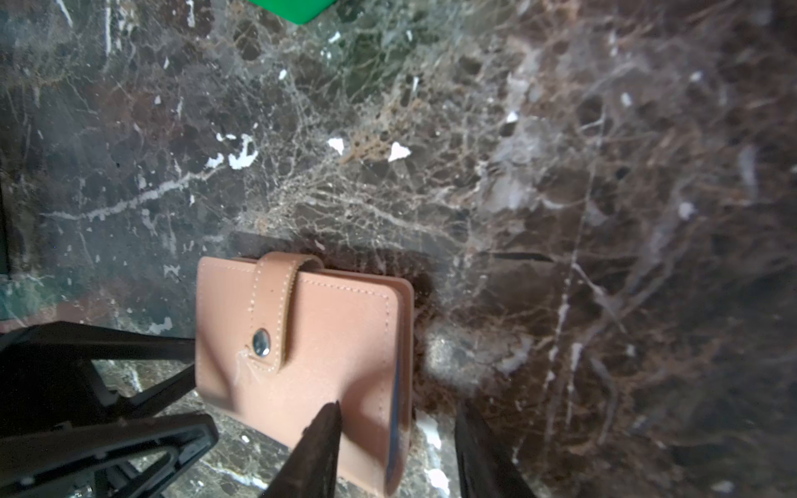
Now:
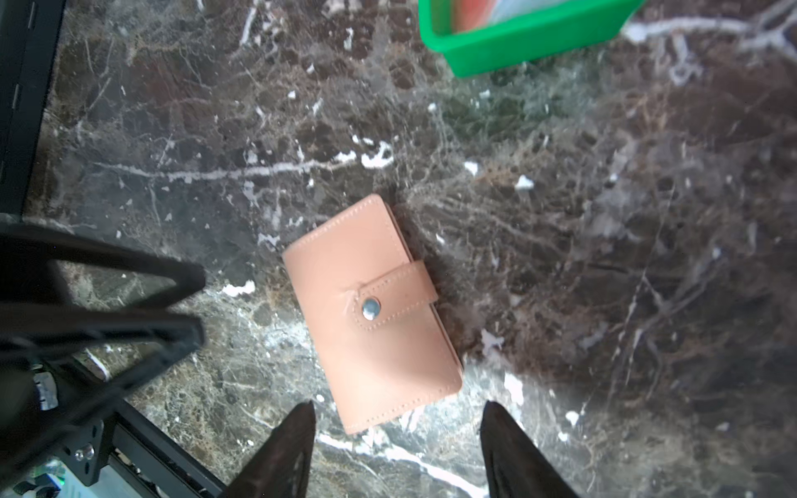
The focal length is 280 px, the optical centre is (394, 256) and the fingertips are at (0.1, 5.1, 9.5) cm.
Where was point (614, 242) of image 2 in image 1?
[525, 216]
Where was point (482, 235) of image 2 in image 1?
[362, 234]
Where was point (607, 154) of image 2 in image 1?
[499, 82]
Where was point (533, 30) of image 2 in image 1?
out of view
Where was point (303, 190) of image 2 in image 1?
[187, 210]
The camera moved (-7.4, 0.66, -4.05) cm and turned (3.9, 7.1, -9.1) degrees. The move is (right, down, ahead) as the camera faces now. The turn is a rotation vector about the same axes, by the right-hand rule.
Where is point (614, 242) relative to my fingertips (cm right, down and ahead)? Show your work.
In image 1: (525, 216)
Lens distortion: small
With the camera's turn undone = (525, 216) rotated by (-3.9, -7.1, 9.1) degrees = (487, 254)
Disparity in x = 487 - 614 = -127 px
Pixels from centre = 487 - 394 = 93 px
Depth = (focal length · move right - pixels from centre · move ahead) / disparity = (280 · (-7.4) - 93 · (-4.05)) / (-127) = (-2072 - (-376.65)) / (-127) = -1695.35 / (-127) = 13.3 cm
Right of the camera = (x - centre x) · depth / focal length = (614 - 394) · 13.3 / 280 = 10.4 cm
Down from the camera = (y - centre y) · depth / focal length = (242 - 256) · 13.3 / 280 = -0.7 cm
From the fingertips = (right, down, depth) - fingertips = (10.4, -0.7, 13.3) - (0.1, 5.1, 9.5) = (10.3, -5.8, 3.8) cm
Between the fingers? no
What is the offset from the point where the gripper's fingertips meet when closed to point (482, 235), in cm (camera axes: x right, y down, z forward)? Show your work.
In image 1: (362, 234)
Lens distortion: small
With the camera's turn undone = (362, 234) rotated by (-3.9, -7.1, 9.1) degrees = (329, 245)
Disparity in x = 329 - 482 = -153 px
Pixels from centre = 329 - 394 = -65 px
Depth = (focal length · move right - pixels from centre · move ahead) / disparity = (280 · (-7.4) - (-65) · (-4.05)) / (-153) = (-2072 - 263.25) / (-153) = -2335.25 / (-153) = 15.3 cm
Right of the camera = (x - centre x) · depth / focal length = (482 - 394) · 15.3 / 280 = 4.8 cm
Down from the camera = (y - centre y) · depth / focal length = (235 - 256) · 15.3 / 280 = -1.1 cm
From the fingertips = (right, down, depth) - fingertips = (4.8, -1.1, 15.3) - (0.1, 5.1, 9.5) = (4.7, -6.2, 5.8) cm
Between the fingers? no
